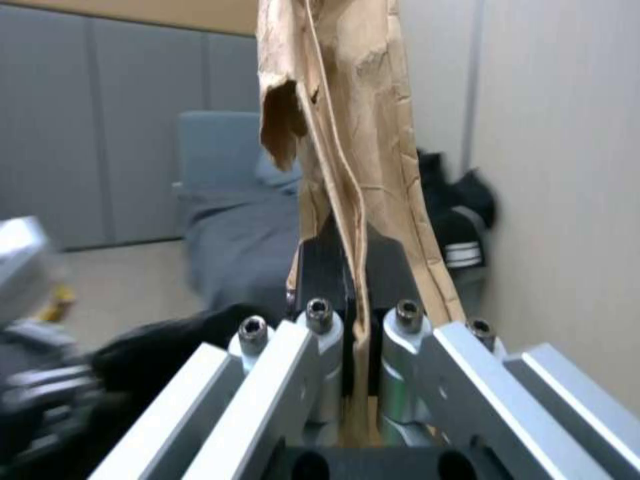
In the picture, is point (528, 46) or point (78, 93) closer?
point (528, 46)

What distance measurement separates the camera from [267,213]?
0.977 meters

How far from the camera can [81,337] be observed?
1.030 m

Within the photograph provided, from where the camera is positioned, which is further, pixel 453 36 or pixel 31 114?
pixel 31 114

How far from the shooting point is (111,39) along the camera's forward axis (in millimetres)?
1641

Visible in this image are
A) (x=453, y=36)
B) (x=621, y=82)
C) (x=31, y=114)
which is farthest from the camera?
(x=31, y=114)

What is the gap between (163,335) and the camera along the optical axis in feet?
0.797

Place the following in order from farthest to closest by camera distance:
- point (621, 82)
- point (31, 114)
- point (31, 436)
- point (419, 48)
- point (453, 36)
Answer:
1. point (31, 114)
2. point (419, 48)
3. point (453, 36)
4. point (621, 82)
5. point (31, 436)

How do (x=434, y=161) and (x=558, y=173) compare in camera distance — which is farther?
(x=434, y=161)

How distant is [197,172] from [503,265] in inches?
58.03

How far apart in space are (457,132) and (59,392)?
1.037m

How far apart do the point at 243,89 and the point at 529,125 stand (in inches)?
61.83

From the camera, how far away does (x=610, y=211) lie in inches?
26.65

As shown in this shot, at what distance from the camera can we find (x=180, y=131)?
5.612 feet

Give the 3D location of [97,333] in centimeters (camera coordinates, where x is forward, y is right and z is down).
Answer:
(105.3, -72.9, 22.4)

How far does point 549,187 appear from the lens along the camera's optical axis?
2.562 feet

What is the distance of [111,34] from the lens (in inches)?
64.47

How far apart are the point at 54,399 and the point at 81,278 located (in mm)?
1531

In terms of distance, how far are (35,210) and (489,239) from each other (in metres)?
2.057

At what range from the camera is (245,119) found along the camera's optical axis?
5.815ft

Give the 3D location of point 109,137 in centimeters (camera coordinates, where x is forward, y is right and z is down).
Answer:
(171.2, -112.2, -41.4)

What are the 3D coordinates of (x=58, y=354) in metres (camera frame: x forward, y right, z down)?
(0.222, -0.181, 0.058)

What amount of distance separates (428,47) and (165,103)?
4.632 feet
